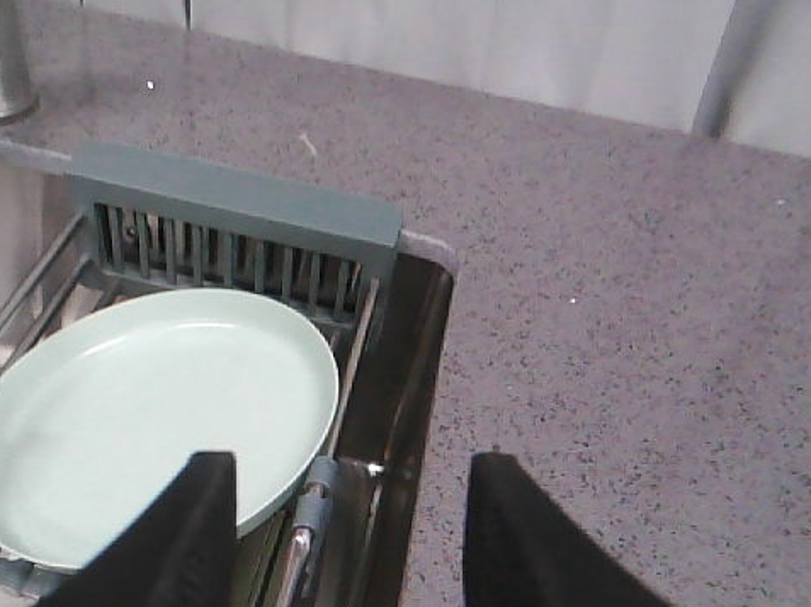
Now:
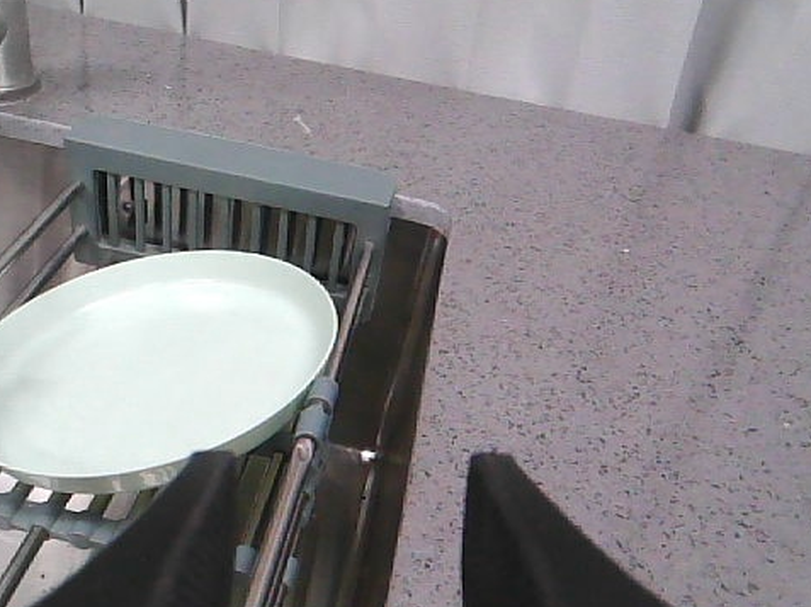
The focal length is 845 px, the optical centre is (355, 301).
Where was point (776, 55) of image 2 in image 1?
[809, 62]
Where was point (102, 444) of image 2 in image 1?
[107, 513]
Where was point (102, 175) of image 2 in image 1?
[104, 208]
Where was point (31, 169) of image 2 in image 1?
[32, 191]
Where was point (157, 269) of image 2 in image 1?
[160, 309]
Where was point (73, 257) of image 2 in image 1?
[79, 285]
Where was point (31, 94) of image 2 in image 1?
[30, 115]
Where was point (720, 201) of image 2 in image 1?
[739, 227]
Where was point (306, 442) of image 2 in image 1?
[304, 534]
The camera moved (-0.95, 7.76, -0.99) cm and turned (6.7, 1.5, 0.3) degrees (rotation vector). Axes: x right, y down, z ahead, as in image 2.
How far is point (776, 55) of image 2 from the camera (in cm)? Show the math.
Same point in image 1: (809, 62)
Lens distortion: small
Without the rotation = (809, 62) rotated by (-6.7, -1.5, -0.3) degrees = (769, 166)
Parallax in y = 166 − 55 = 111 px
Pixels from centre = 166 − 301 = -135 px
Depth = (focal length × move down − pixels from centre × move ahead) / parallax = (845 × 7.76 − (-135) × (-0.99)) / 111 = (6557.2 − 133.65) / 111 = 6423.55 / 111 = 57.9 cm
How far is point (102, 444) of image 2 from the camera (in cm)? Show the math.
Same point in image 1: (107, 513)
Lens distortion: small
Without the rotation = (107, 513) rotated by (-6.7, -1.5, -0.3) degrees = (74, 625)
Parallax in y = 625 − 444 = 181 px
Pixels from centre = 625 − 301 = 324 px
Depth = (focal length × move down − pixels from centre × move ahead) / parallax = (845 × 7.76 − 324 × (-0.99)) / 181 = (6557.2 − (-320.76)) / 181 = 6877.96 / 181 = 38.0 cm
